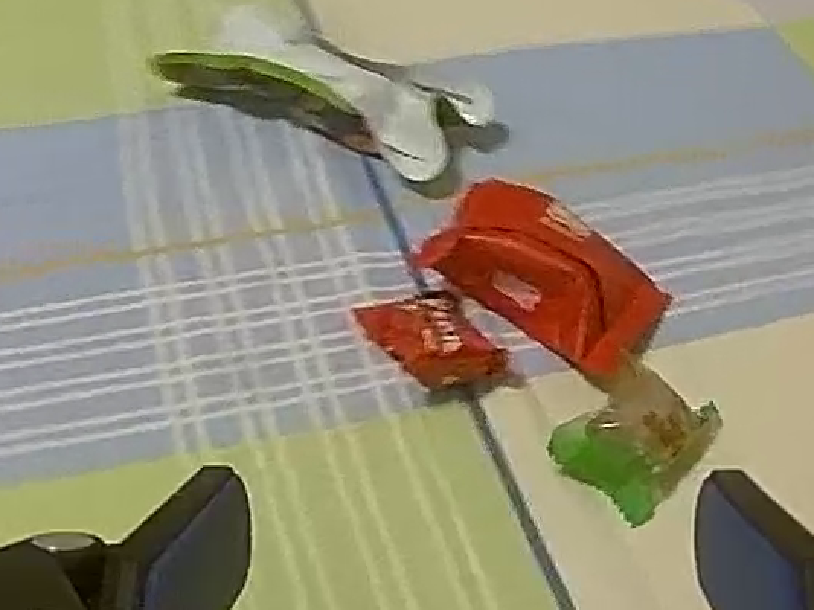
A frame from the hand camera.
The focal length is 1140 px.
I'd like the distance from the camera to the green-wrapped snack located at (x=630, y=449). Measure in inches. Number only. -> 10.4
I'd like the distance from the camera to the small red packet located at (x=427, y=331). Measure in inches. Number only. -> 11.4
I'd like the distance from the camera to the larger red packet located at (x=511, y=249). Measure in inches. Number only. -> 11.9
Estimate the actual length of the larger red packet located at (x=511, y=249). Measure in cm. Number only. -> 6.3
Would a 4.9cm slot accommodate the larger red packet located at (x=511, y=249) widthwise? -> yes
